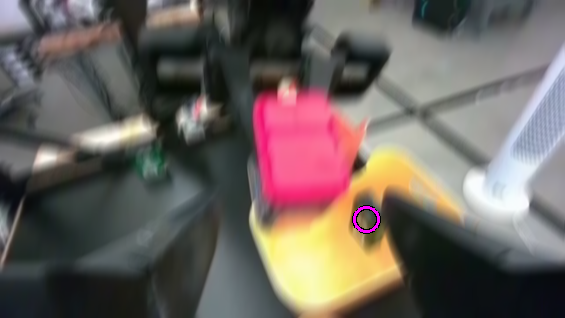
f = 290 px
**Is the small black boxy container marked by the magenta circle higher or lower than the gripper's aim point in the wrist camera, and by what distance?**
7.7 inches down

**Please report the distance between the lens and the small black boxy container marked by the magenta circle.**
about 17.8 inches

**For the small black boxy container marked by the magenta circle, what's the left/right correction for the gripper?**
4.9 inches to the right

